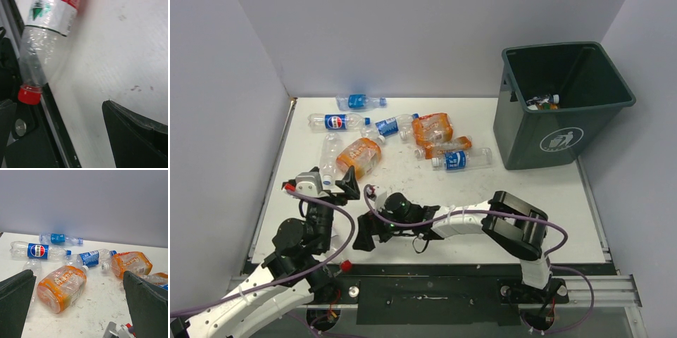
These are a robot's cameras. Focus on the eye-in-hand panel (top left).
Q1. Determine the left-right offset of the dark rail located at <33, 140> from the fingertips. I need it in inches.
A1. left 1.7

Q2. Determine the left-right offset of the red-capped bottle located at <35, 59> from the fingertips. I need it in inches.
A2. left 1.2

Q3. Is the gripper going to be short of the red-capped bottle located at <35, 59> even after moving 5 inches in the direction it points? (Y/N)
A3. N

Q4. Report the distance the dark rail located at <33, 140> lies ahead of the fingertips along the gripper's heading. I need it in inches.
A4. 0.3

